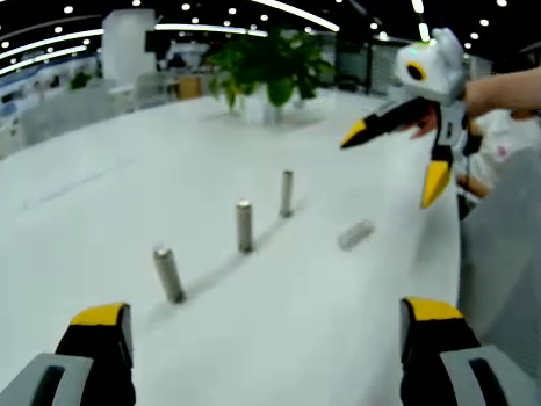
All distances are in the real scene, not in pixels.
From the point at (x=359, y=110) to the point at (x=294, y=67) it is 535 mm.
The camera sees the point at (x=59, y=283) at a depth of 177 mm.
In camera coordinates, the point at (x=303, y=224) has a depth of 294 mm.
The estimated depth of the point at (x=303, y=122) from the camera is 735 mm.
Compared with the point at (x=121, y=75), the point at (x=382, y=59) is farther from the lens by 838 mm.
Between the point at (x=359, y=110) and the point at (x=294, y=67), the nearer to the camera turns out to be the point at (x=294, y=67).
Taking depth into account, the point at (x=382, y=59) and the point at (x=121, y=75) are 5370 mm apart.
